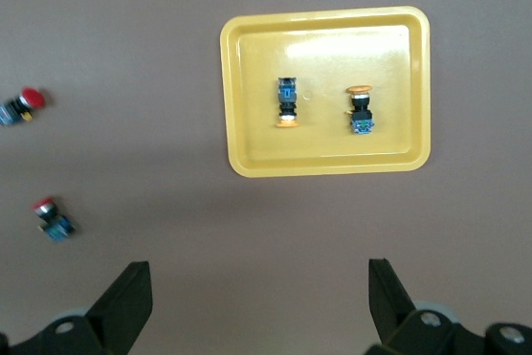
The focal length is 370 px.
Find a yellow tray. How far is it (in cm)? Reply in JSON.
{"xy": [334, 51], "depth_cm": 61.5}
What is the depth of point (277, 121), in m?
0.638
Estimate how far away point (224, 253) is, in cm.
67.5
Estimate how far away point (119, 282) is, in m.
0.130
